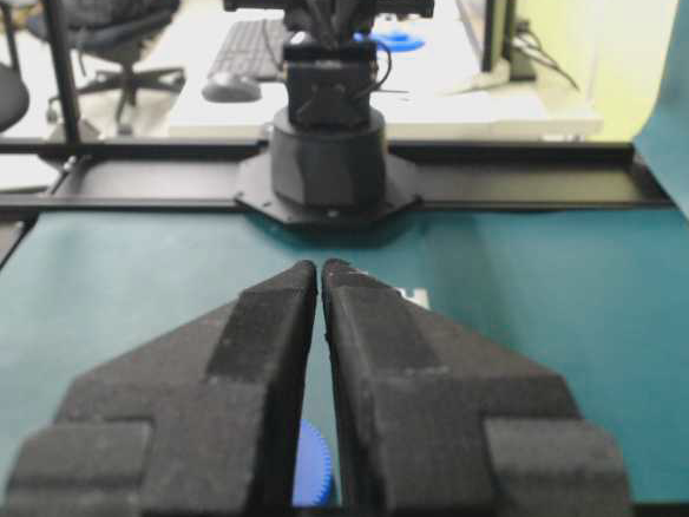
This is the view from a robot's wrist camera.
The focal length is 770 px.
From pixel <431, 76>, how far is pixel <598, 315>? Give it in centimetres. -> It comes to 62.9 centimetres.
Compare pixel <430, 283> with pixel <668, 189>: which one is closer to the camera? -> Pixel <430, 283> is nearer.
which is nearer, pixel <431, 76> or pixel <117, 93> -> I'd say pixel <431, 76>.
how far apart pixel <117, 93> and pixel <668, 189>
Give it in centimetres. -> Approximately 296.6 centimetres.
